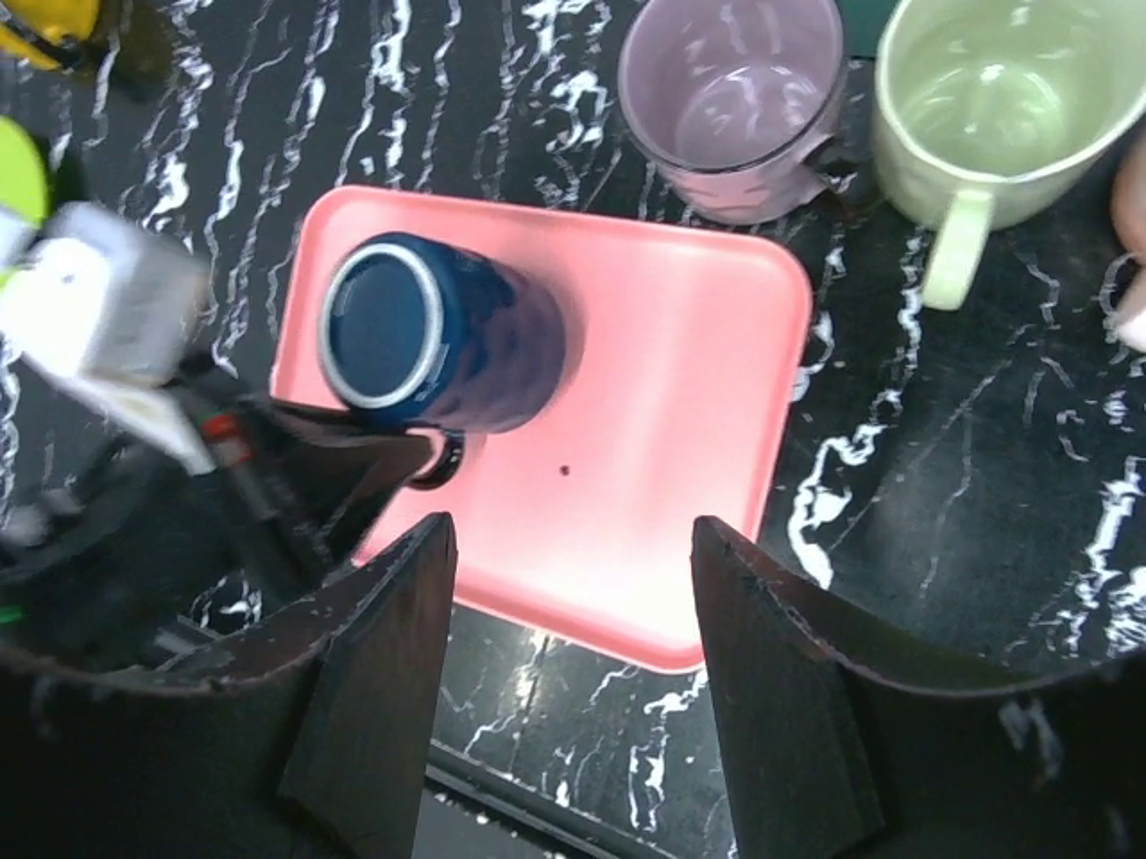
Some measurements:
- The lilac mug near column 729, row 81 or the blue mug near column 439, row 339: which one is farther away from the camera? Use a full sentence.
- Of the lilac mug near column 729, row 81 and the blue mug near column 439, row 339, the one sitting further away is the lilac mug.
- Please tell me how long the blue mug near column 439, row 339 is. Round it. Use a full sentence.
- The true length of the blue mug near column 439, row 339, not its pixel size, is 12 cm.
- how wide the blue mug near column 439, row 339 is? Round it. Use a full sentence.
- To fit around the blue mug near column 439, row 339, the fingers should spread 8 cm.
